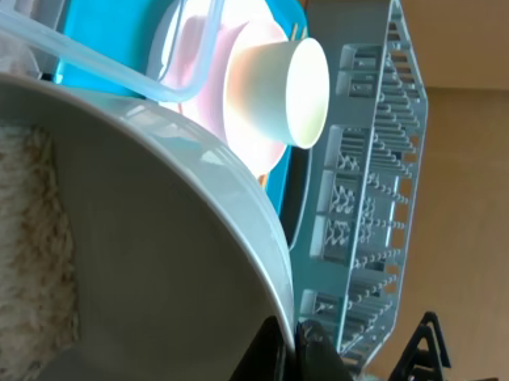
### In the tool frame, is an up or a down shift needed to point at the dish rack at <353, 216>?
down

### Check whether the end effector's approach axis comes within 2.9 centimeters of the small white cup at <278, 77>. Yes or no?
yes

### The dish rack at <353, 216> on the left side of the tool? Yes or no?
no

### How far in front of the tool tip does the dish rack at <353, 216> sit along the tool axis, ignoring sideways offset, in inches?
approximately 13.4 inches

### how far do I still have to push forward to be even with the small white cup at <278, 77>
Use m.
approximately 0.205 meters

